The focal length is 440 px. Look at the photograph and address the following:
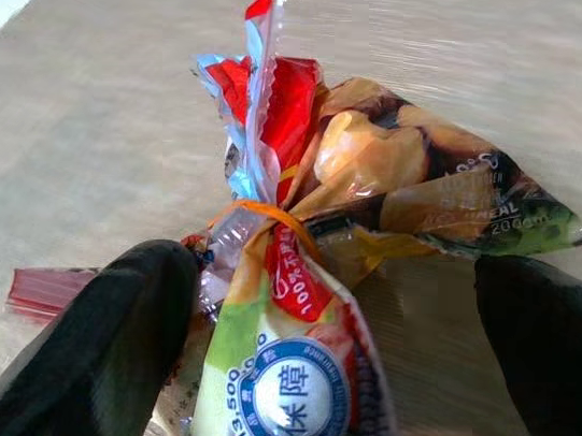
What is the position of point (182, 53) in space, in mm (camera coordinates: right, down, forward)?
(-50, -75, 201)

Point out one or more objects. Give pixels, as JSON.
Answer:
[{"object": "orange band", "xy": [272, 211]}]

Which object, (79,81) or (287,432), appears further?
(79,81)

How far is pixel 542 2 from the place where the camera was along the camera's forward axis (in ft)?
0.596

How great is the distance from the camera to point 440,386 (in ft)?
0.324

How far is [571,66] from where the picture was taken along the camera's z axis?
0.522ft

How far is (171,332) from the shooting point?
0.089 meters

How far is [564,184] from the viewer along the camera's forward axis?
0.430ft

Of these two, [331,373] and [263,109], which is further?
[263,109]

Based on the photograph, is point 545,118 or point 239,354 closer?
point 239,354

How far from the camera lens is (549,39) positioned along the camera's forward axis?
16.9cm

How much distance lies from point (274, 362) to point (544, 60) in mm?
158

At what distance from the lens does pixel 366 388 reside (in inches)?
2.75

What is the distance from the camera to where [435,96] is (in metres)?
0.161

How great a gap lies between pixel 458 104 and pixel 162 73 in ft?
0.410

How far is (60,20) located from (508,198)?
24.0 cm

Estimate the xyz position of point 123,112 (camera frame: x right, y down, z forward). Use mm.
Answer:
(-70, -44, 184)

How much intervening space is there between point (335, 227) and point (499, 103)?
100 mm
